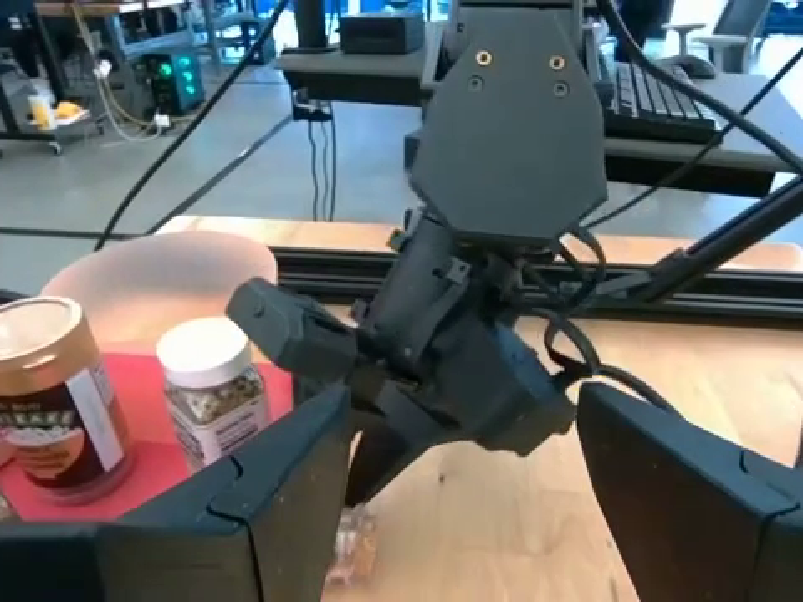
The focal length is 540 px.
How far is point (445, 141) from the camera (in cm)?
17.6
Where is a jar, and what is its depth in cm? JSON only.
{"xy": [213, 383], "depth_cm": 26.5}
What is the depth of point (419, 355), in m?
0.243
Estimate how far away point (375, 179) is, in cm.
310.5
